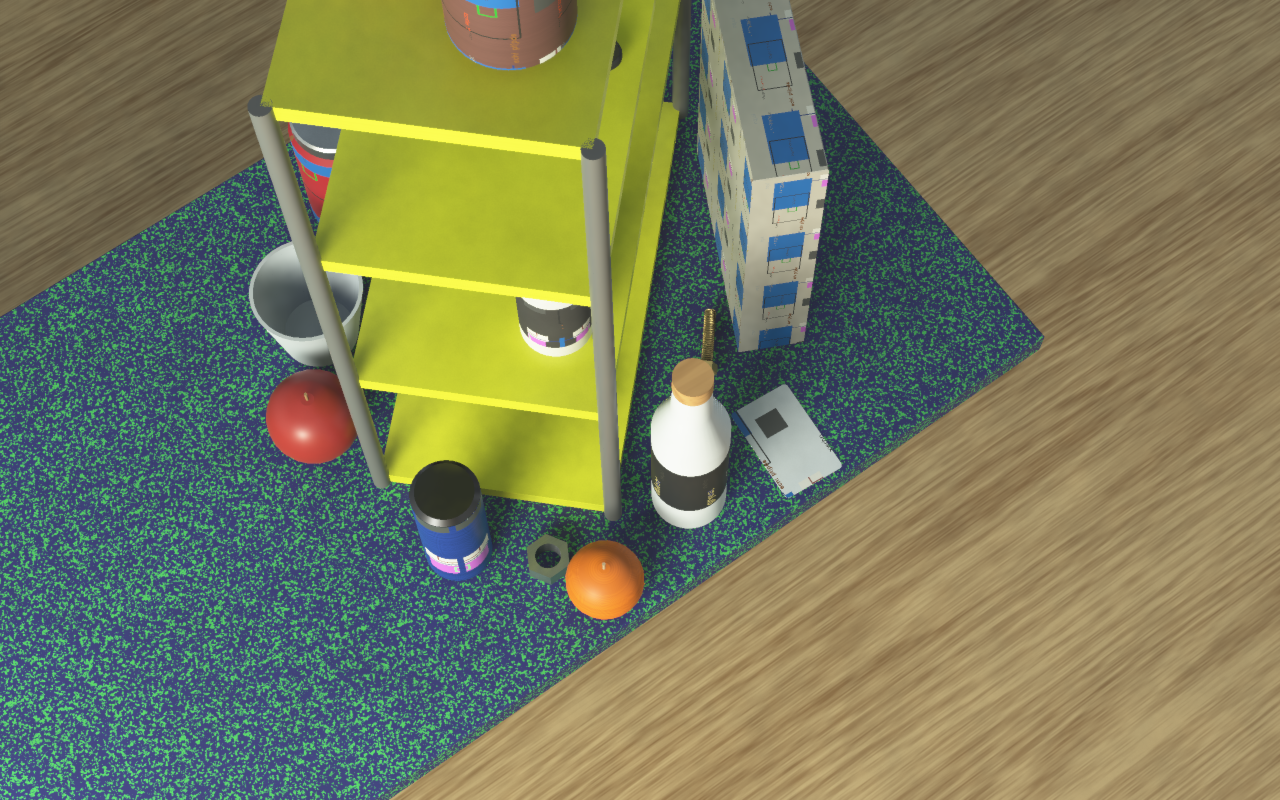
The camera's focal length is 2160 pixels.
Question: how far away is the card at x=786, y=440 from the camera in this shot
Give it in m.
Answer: 1.75 meters

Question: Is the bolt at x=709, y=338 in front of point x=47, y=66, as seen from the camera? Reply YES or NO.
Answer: YES

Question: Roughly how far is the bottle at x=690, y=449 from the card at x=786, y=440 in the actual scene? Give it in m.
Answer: 0.19 meters

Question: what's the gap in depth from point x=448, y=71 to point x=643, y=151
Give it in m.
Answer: 0.41 meters

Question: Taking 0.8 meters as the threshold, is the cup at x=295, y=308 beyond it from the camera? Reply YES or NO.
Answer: YES

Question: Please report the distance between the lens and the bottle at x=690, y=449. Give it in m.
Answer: 1.59 meters

